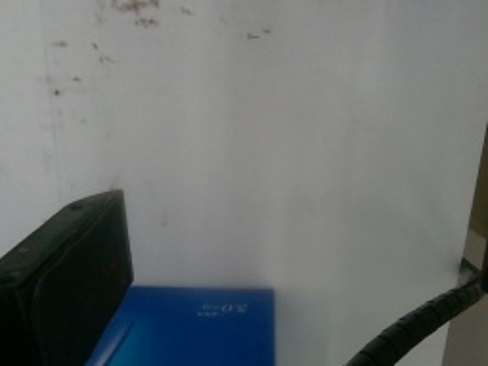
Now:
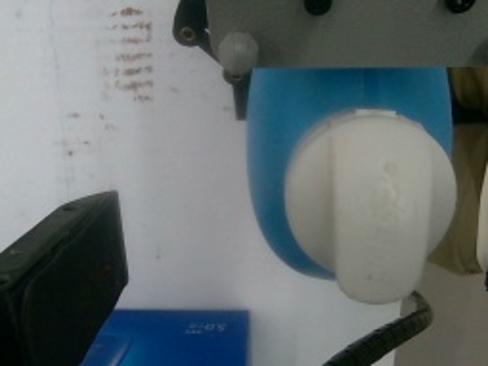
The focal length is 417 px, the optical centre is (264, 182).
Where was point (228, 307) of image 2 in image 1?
[249, 285]
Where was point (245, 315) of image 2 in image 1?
[270, 294]
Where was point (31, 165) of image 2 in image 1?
[9, 108]
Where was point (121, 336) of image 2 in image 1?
[120, 318]
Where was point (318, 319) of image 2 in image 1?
[356, 300]
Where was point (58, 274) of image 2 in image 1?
on the gripper
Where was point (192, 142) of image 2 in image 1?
[207, 80]
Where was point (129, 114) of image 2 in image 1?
[129, 42]
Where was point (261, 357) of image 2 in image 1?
[286, 344]
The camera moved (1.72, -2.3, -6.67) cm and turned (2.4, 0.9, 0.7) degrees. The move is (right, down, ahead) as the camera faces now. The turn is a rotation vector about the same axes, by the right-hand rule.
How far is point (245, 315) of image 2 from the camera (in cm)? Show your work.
Match in image 1: (270, 294)
Lens distortion: small
Corrected for the turn = (270, 294) rotated by (-2.4, -0.9, -0.7) degrees = (265, 313)
Parallax in x = 265 - 245 = 20 px
Pixels from centre = 265 - 264 = 1 px
Depth = (focal length * move right - pixels from centre * move ahead) / parallax = (417 * 1.72 - 1 * (-6.67)) / 20 = (717.24 - (-6.67)) / 20 = 723.91 / 20 = 36.2 cm
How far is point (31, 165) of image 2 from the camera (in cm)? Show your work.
Match in image 1: (9, 108)
Lens distortion: small
Corrected for the turn = (9, 108) rotated by (-2.4, -0.9, -0.7) degrees = (1, 128)
Parallax in y = 128 - 165 = -37 px
Pixels from centre = 128 - 182 = -54 px
Depth = (focal length * move down - pixels from centre * move ahead) / parallax = (417 * (-2.3) - (-54) * (-6.67)) / (-37) = (-959.1 - 360.18) / (-37) = -1319.28 / (-37) = 35.7 cm
